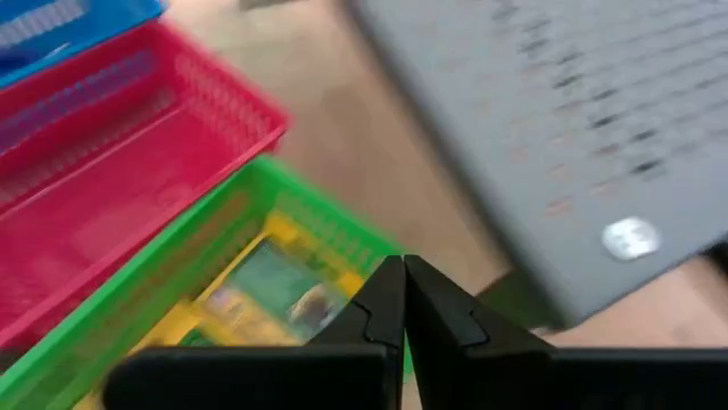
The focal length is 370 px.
The surface at (357, 244) and the green tray located at (171, 302) sit about 91 mm from each other.
The green tray located at (171, 302) lies at roughly 170 mm from the camera.
The surface at (398, 56) appears at a camera distance of 100 mm.
The scene depth at the surface at (155, 95) is 237 mm.
From the viewpoint of this photo, the surface at (247, 103) is 199 mm away.
The surface at (357, 244) has a depth from the camera of 172 mm.
In this image, the depth of the surface at (77, 204) is roughly 207 mm.
The image puts the surface at (151, 124) at a depth of 237 mm.
